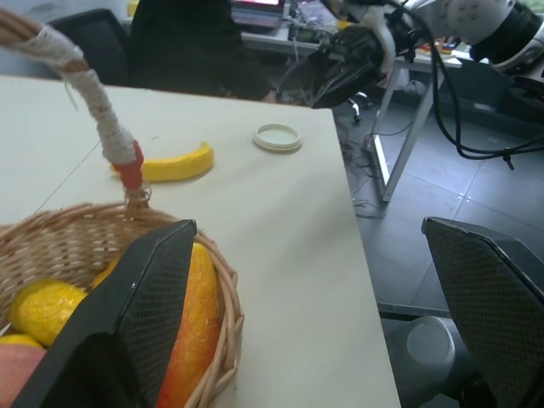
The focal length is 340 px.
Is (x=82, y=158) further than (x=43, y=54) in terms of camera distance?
Yes

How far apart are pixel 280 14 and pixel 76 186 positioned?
109.5 centimetres

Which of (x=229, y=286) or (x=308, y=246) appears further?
(x=308, y=246)

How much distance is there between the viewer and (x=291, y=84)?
364 mm

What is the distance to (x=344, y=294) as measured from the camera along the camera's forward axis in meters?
0.346

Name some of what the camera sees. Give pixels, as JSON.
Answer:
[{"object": "small white ring", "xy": [277, 137]}]

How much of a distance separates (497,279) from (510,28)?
367 mm

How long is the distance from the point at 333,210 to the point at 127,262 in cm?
39.5

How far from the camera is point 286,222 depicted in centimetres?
42.0

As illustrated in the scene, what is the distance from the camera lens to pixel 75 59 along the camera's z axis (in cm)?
17.3

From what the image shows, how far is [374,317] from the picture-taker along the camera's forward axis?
1.077 ft

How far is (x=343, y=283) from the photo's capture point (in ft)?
1.167

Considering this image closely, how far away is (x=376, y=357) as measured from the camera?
0.296m

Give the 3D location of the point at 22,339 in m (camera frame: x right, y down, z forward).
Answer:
(-0.175, 0.094, 0.232)

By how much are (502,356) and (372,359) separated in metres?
0.253

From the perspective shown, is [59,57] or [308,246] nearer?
[59,57]

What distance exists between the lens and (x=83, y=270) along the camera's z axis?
28.7cm

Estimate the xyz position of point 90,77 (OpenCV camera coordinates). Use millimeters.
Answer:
(-102, -72, 187)
